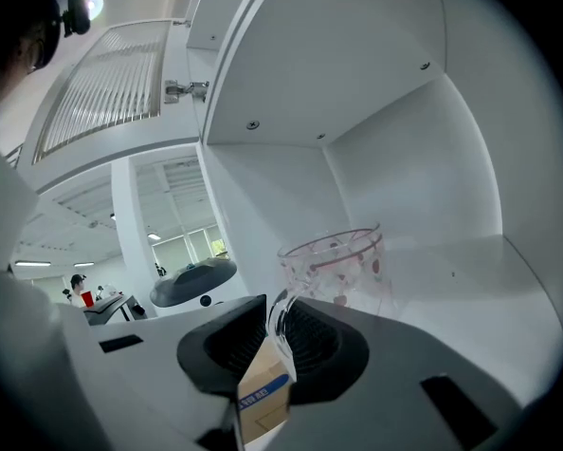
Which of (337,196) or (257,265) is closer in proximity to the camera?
(257,265)

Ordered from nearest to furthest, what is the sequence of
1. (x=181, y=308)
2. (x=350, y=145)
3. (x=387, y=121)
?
(x=387, y=121) < (x=350, y=145) < (x=181, y=308)

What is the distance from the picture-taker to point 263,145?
7.22 inches

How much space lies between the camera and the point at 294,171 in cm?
20.7

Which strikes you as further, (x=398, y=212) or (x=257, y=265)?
(x=398, y=212)

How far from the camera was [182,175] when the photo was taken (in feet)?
6.08

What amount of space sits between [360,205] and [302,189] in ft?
0.44

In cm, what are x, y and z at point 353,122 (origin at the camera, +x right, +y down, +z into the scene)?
(11.9, -16.9, 19.5)

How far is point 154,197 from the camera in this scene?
198.7 centimetres

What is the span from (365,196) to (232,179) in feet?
0.76

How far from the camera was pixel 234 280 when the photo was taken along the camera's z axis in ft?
2.23

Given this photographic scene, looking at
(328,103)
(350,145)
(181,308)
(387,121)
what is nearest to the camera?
(328,103)

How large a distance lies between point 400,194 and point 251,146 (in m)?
0.24

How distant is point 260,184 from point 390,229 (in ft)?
0.78

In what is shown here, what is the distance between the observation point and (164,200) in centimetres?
223.4

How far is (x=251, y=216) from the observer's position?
0.16 m

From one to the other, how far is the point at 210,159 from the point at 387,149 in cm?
26.1

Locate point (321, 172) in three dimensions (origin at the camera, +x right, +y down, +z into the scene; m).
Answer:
(0.072, -0.095, 0.244)

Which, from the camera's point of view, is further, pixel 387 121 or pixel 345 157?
pixel 345 157

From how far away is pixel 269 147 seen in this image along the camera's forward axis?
18.9 cm

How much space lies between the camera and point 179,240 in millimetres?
3851

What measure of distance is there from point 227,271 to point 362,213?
660 millimetres

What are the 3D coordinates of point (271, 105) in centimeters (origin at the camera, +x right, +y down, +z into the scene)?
(-0.9, -12.2, 12.2)
